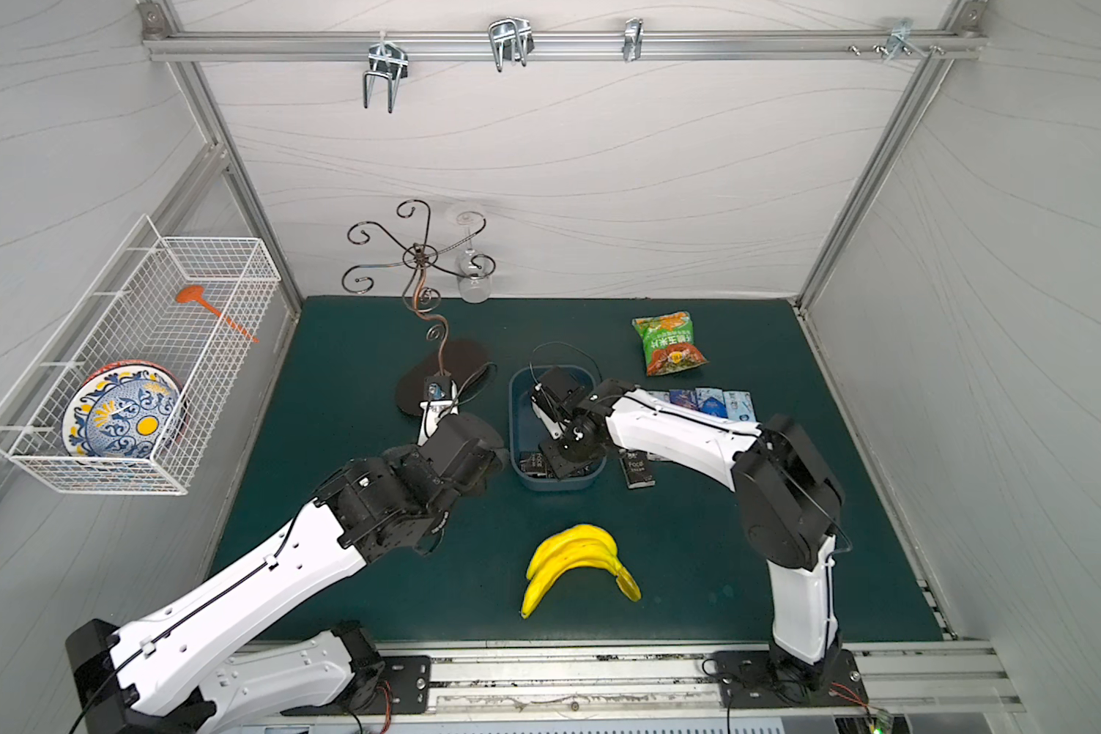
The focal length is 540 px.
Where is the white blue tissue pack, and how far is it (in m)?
(739, 404), 1.026 m
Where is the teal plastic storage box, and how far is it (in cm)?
(527, 431), 101.2 cm
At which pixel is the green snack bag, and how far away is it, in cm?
(669, 343), 109.7 cm
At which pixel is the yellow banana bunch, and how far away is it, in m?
(590, 546), 0.822 m
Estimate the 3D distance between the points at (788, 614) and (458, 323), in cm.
68.0
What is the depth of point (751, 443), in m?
0.538
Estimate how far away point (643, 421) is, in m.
0.625
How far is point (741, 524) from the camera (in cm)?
53.9
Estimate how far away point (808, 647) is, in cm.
62.2
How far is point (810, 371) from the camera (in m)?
1.127
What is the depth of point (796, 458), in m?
0.525
